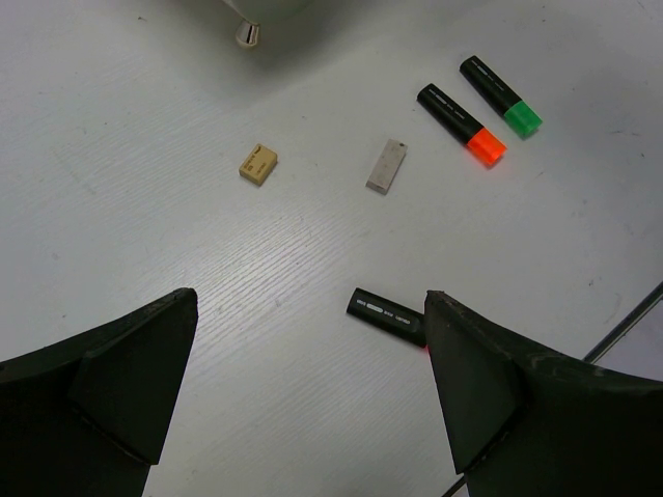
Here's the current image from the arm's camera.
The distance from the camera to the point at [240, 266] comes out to 14 inches.
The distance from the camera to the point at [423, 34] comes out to 18 inches.
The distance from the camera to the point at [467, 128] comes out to 16 inches.
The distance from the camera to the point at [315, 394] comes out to 13 inches.
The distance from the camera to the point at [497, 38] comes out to 19 inches.
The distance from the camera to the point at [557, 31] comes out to 19 inches.
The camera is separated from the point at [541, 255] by 16 inches.
